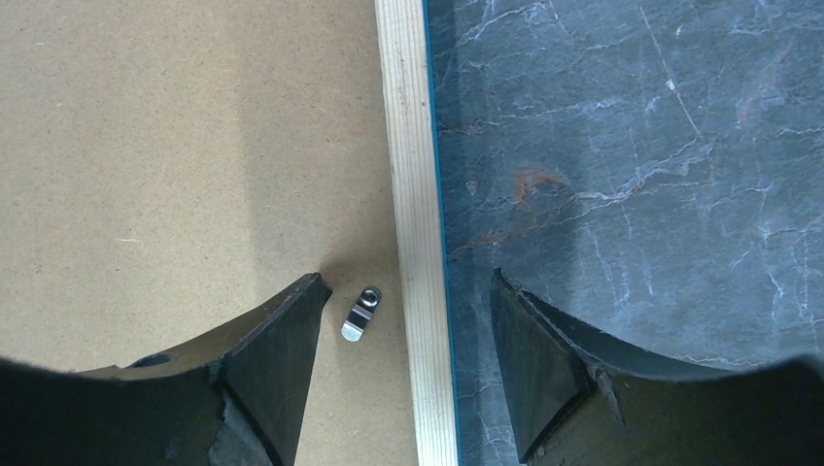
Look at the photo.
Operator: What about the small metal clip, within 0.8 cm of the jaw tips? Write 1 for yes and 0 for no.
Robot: 0
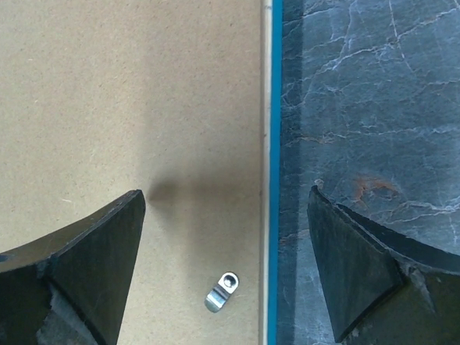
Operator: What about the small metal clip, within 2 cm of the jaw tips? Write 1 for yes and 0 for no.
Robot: 0
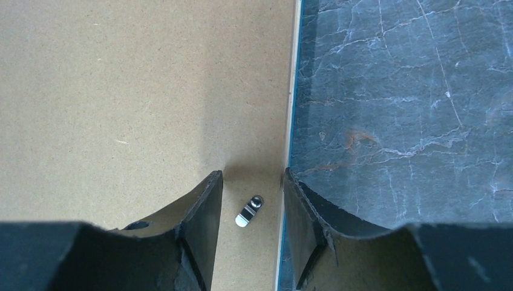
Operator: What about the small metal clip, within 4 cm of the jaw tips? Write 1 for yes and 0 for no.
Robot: 1
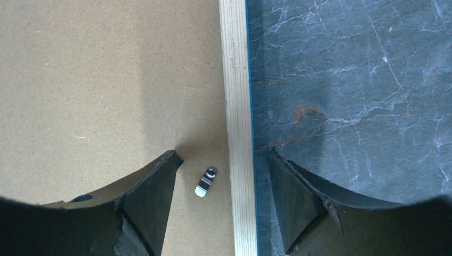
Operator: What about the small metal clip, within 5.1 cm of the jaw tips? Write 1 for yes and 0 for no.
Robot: 1
